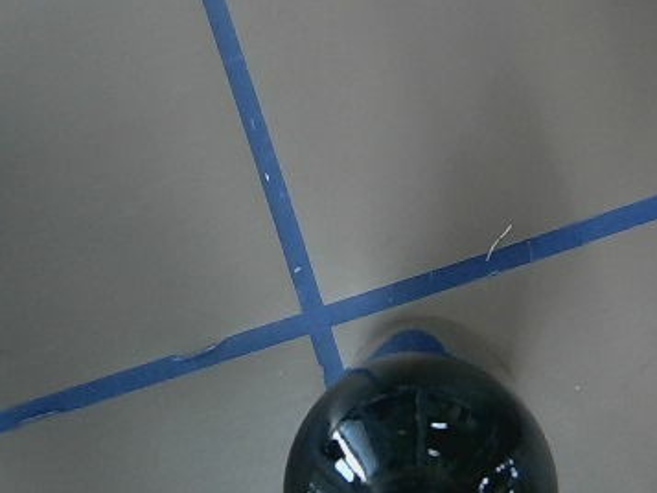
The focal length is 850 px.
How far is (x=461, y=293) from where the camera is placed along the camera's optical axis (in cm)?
37.1

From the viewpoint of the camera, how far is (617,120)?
1.182 feet

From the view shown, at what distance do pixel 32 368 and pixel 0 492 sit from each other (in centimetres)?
5.8

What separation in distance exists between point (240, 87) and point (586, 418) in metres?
0.21

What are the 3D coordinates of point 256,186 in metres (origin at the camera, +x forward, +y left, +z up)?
(0.381, 0.032, 0.027)

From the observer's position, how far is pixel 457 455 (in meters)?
0.21

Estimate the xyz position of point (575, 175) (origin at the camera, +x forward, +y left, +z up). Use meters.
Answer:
(0.363, -0.107, 0.031)

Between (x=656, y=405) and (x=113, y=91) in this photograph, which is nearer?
(x=656, y=405)

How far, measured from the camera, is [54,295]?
0.39 meters

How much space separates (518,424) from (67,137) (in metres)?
0.26

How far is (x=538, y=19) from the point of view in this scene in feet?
1.19

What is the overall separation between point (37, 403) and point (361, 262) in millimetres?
161

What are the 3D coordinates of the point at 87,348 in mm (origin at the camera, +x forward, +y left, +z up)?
(393, 108, -46)

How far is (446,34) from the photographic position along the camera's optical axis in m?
0.37

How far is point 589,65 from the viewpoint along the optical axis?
0.36 metres

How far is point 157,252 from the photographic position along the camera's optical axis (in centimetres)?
38.8

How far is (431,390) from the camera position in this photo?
222 millimetres

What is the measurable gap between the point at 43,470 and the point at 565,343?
241 mm

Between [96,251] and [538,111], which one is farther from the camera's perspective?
[96,251]

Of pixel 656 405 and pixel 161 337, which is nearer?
pixel 656 405

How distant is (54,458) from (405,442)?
23.7 cm
